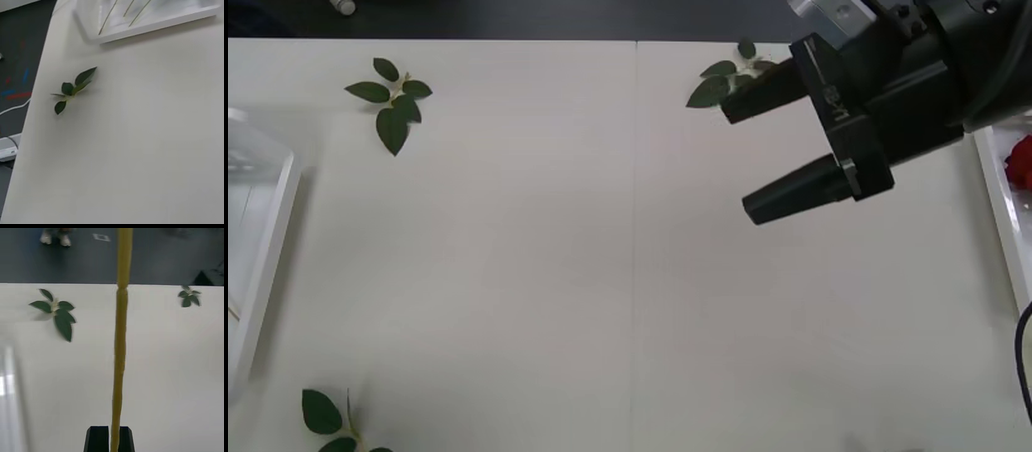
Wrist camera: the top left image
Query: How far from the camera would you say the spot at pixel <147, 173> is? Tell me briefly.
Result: Approximately 48.6 cm.
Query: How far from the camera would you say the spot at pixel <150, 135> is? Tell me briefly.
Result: Approximately 52.8 cm.
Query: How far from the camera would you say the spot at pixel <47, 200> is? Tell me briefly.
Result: Approximately 51.6 cm.
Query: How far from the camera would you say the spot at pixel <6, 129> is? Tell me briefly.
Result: Approximately 170.0 cm.
